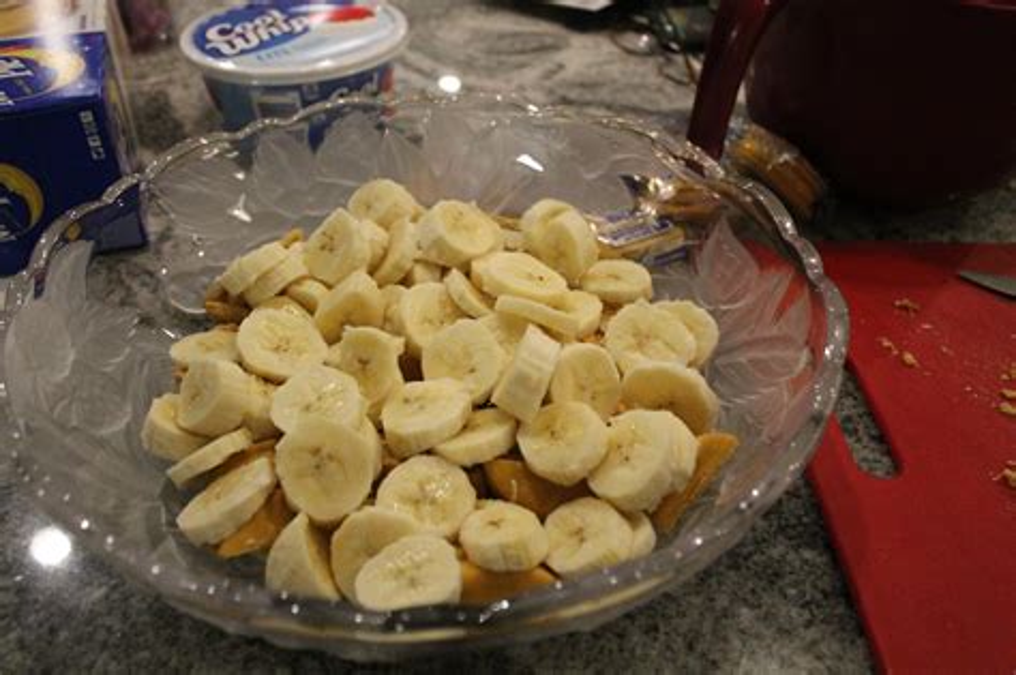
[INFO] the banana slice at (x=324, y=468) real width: 3 centimeters
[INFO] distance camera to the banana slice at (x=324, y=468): 37 centimeters
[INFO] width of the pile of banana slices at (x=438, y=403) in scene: 17 centimeters
